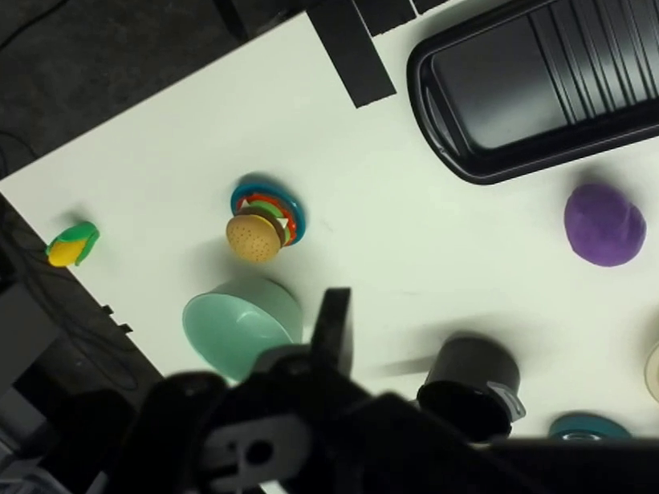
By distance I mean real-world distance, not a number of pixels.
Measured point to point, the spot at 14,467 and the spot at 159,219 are 2.070 m apart.
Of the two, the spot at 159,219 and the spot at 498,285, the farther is the spot at 159,219.
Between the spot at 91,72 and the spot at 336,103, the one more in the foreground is the spot at 336,103.
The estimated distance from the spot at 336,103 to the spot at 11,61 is 1.744 m.
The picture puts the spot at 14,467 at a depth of 2.441 m.
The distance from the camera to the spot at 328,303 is 0.143 m.
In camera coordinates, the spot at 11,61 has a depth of 1.978 m.
